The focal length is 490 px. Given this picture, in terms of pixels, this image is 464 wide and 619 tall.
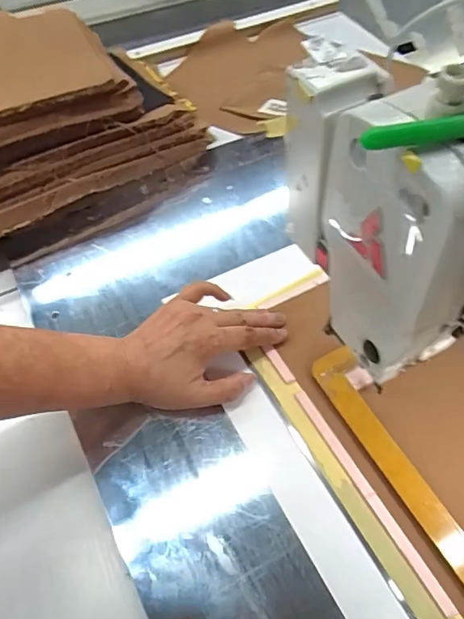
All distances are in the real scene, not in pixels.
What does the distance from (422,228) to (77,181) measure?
0.46 metres

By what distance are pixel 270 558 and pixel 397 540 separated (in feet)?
0.33

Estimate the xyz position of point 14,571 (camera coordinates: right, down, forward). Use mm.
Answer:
(-169, 207, 387)

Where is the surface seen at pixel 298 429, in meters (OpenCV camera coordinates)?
(0.059, 0.105, 0.418)

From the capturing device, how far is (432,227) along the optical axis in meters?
0.23

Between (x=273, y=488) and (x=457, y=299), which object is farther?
(x=273, y=488)

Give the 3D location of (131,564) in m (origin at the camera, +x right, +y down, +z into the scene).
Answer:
(-0.076, 0.197, 0.369)

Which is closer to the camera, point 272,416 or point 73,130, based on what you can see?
point 272,416

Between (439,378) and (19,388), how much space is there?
0.34m

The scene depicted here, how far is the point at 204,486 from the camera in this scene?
396 mm

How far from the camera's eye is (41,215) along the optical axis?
588 mm

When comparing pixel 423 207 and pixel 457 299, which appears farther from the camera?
pixel 457 299

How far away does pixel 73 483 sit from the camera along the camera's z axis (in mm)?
430

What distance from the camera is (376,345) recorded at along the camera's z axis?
12.80 inches

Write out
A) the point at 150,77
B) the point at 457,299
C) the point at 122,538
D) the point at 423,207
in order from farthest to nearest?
1. the point at 150,77
2. the point at 122,538
3. the point at 457,299
4. the point at 423,207

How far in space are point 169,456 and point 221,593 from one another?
0.12 meters

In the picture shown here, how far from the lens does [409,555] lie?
342mm

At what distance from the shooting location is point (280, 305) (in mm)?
503

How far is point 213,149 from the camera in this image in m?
0.69

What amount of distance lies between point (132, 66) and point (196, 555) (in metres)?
0.63

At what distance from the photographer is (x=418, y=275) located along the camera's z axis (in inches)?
9.79

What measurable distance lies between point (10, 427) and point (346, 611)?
0.33 metres

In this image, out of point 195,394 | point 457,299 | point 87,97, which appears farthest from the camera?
point 87,97
